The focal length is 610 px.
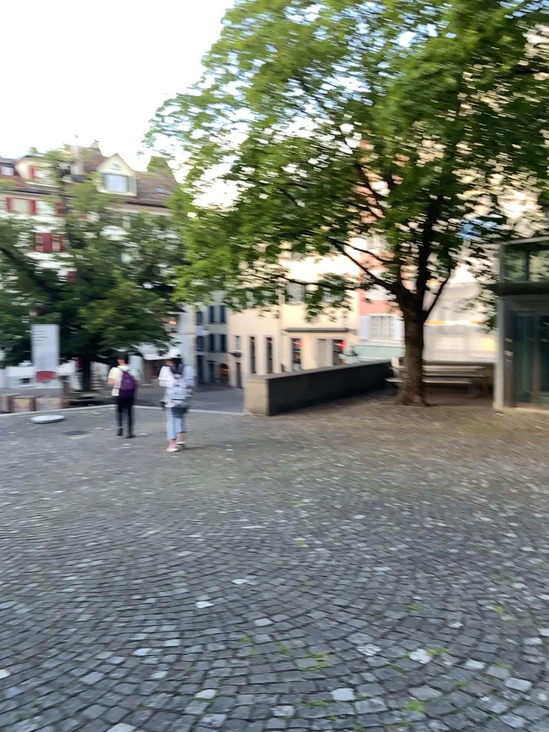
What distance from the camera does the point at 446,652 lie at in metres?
2.63

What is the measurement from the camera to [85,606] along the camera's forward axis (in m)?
3.36

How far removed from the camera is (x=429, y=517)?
15.6 ft

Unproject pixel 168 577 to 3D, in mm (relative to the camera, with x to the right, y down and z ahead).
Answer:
(-637, 1338, 3730)

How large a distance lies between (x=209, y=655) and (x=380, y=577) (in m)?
1.24

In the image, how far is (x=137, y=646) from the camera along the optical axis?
2.84m

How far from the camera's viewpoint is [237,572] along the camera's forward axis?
12.4ft

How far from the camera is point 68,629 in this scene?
3.08 m

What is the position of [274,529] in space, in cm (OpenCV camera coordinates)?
(1, 131, 468)

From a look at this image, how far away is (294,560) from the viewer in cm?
394

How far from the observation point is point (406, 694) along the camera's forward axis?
7.68 ft

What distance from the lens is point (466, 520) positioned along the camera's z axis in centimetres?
459

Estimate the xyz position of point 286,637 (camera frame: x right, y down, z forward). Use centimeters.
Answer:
(6, 130, 284)

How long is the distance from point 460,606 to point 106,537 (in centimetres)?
271
